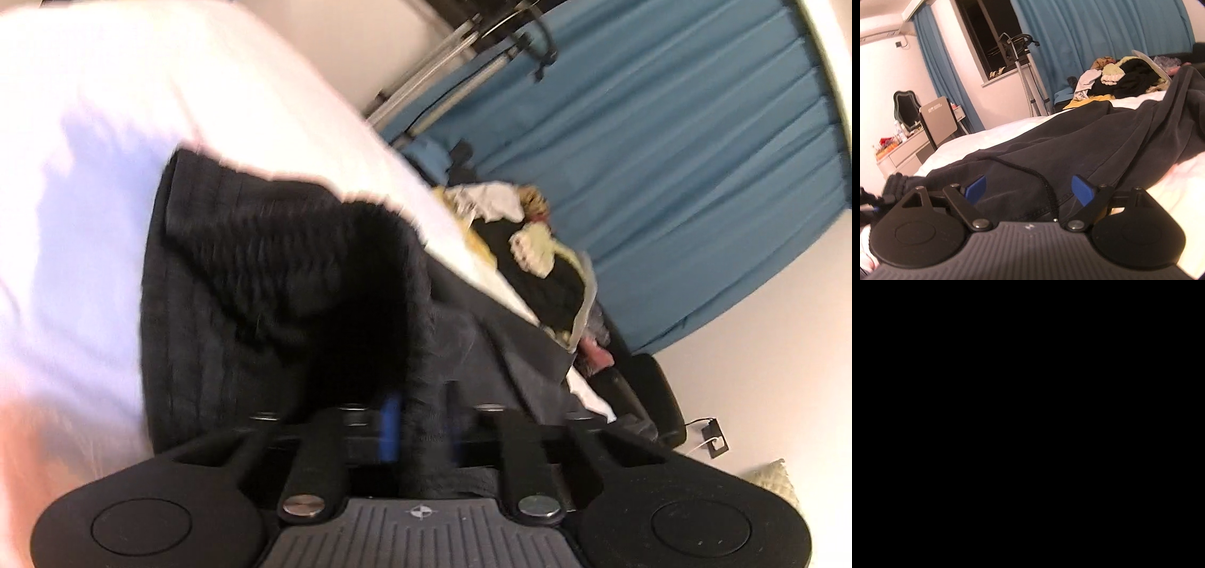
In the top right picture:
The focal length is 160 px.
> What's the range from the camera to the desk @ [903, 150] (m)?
Roughly 1.08 metres from the viewpoint.
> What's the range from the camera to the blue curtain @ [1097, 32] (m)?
Roughly 1.06 metres from the viewpoint.
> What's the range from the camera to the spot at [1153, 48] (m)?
Roughly 0.92 metres from the viewpoint.
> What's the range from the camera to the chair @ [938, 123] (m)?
Roughly 1.20 metres from the viewpoint.
